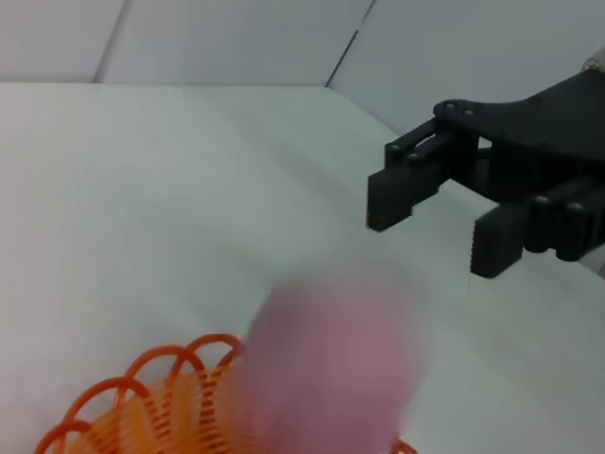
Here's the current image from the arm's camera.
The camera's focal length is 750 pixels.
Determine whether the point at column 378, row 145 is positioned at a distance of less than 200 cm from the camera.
Yes
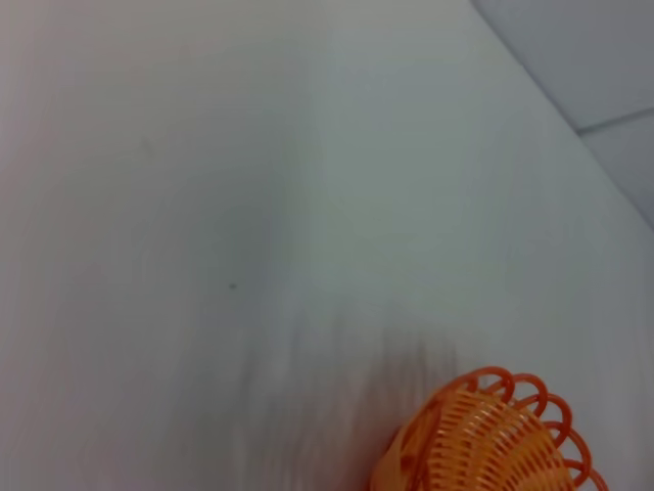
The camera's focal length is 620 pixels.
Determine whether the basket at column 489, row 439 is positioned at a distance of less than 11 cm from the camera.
No
